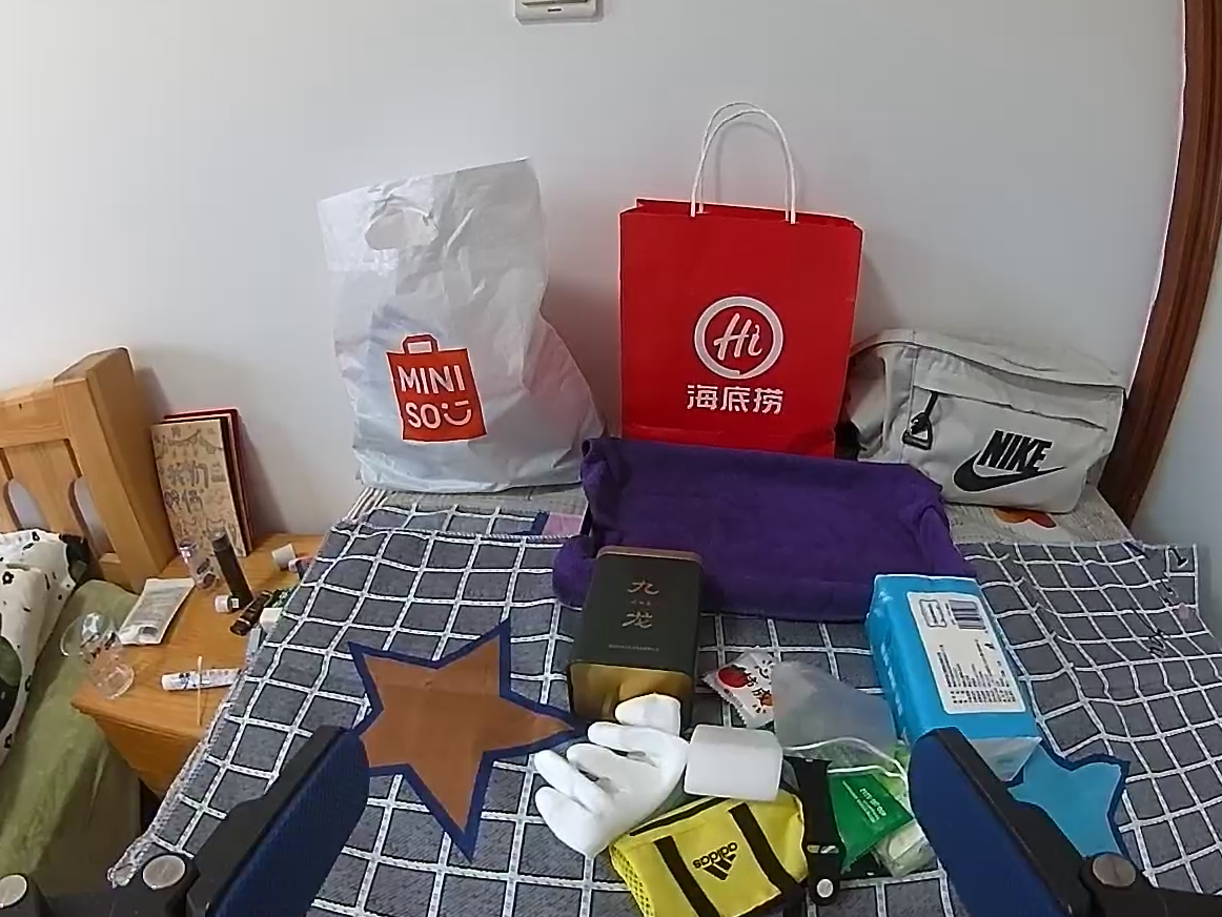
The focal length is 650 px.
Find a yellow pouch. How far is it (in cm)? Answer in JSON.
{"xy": [712, 863], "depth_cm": 32.3}
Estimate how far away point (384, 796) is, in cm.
36.7
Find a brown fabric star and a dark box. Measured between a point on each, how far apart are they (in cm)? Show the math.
Brown fabric star: pixel (438, 726), depth ≈ 41.5 cm
Dark box: pixel (636, 645), depth ≈ 40.2 cm
Gap across the image ≈ 14.8 cm
Depth gap = 41.5 − 40.2 = 1.3 cm
Straight-line distance = √(gap across the image² + depth gap²) = √(14.8² + 1.3²) = 14.9 cm
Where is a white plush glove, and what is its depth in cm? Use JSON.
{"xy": [601, 788], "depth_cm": 34.5}
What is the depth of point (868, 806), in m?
0.338
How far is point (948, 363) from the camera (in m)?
0.601
